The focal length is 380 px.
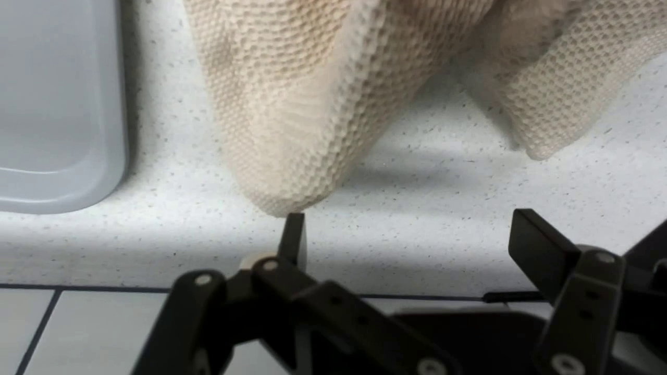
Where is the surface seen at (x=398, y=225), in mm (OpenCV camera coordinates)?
(47, 28, 286)

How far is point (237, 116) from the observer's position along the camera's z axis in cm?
18.7

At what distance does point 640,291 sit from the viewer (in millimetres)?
110

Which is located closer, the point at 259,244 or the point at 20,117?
the point at 20,117

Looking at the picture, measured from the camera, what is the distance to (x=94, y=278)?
30.1 cm

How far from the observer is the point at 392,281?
33.7cm

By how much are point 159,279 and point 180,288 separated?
9.14 inches

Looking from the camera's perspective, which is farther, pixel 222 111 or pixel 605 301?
pixel 222 111

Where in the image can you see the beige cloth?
(302,115)

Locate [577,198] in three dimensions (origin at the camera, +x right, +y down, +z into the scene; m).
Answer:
(0.180, 0.008, 0.285)

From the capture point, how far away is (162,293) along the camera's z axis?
318mm

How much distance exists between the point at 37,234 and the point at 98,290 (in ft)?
0.228

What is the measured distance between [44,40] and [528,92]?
230 millimetres

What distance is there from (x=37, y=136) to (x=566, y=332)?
0.825 feet

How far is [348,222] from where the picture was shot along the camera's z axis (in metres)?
0.279

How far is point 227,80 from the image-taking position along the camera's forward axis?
181mm

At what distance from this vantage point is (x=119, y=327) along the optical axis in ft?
0.960

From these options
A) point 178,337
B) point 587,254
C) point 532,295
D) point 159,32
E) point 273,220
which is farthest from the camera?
point 532,295
